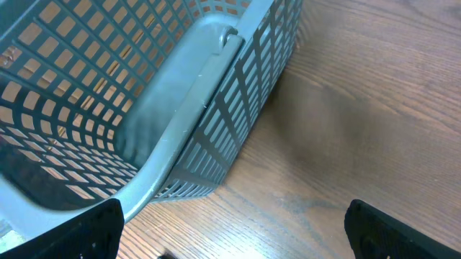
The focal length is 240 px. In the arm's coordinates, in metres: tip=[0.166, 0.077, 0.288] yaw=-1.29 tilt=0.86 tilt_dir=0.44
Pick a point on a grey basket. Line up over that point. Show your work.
Grey basket: pixel (138, 78)
Spot straight below the gripper: (265, 223)
Offset right in the picture ≈ -0.223 m
Offset up in the picture ≈ 0.254 m
Picture right, in the arm's axes = (cos(yaw), sin(yaw)) = (cos(-1.29), sin(-1.29)) = (0.277, -0.961)
Picture up, in the arm's axes = (-sin(yaw), cos(yaw)) = (0.961, 0.277)
Move = offset right × picture right + offset up × picture up = -0.223 × (0.277, -0.961) + 0.254 × (0.961, 0.277) = (0.182, 0.285) m
Target = tip + move = (0.166, 0.077) + (0.182, 0.285) = (0.348, 0.362) m
Length of the move = √(0.182² + 0.285²) = 0.338 m
Already lined up (within 0.02 m)? 0.338 ≥ 0.02, so no
